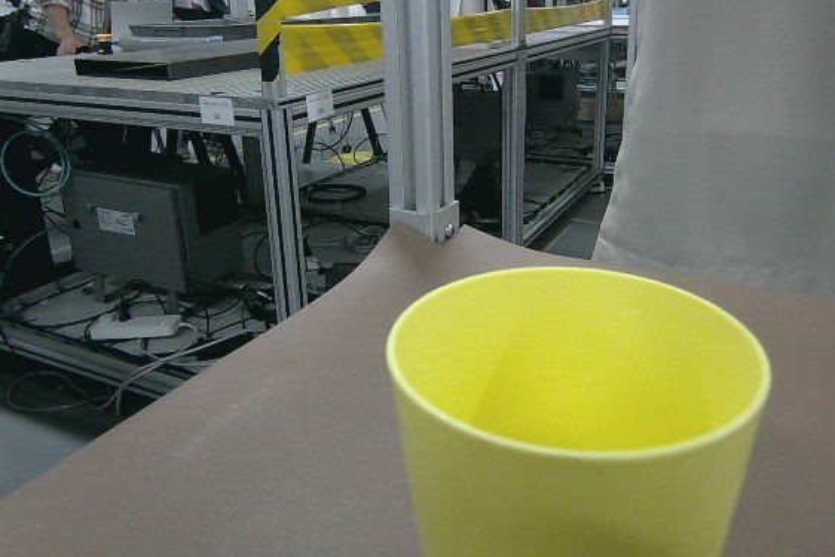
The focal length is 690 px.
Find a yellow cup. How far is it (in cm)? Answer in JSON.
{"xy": [550, 468], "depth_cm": 11.5}
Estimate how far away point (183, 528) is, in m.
0.220
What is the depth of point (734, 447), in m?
0.124
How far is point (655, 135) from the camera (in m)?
0.925
